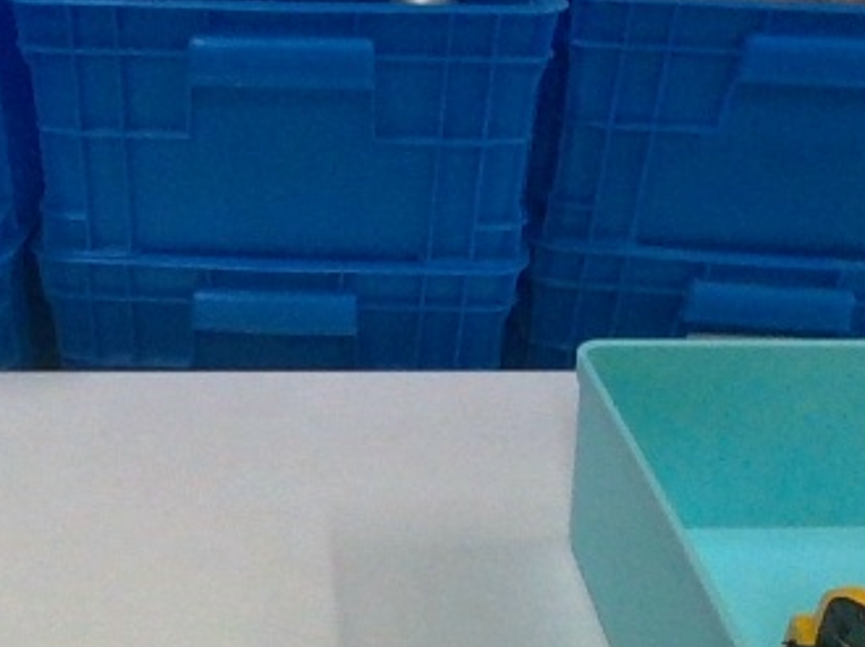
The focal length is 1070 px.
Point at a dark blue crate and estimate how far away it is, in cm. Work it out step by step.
Pixel: (129, 310)
Opposite edges: (52, 310), (508, 320)
Size in pixels = √((508 - 52)² + (320 - 310)²) = 456 px
Physical size ≈ 29.3 cm
Depth = focal length × physical size / size in pixels = 1070 × 29.3 / 456 = 68.8 cm
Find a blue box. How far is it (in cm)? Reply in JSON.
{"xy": [764, 127], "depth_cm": 63.9}
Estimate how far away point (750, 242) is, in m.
0.678
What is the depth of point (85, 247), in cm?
66.3
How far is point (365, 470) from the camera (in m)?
0.552
